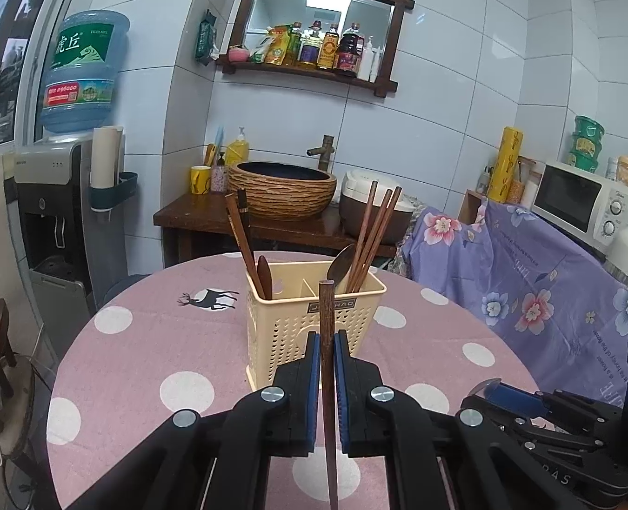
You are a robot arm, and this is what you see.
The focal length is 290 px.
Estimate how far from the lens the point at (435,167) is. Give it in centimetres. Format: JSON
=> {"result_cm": 124.0}
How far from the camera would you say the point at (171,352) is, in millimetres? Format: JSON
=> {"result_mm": 351}
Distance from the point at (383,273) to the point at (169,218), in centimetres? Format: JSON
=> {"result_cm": 66.0}
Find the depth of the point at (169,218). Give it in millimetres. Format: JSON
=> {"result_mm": 815}
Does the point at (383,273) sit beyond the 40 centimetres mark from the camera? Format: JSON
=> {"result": true}
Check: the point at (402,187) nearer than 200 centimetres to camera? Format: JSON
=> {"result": true}
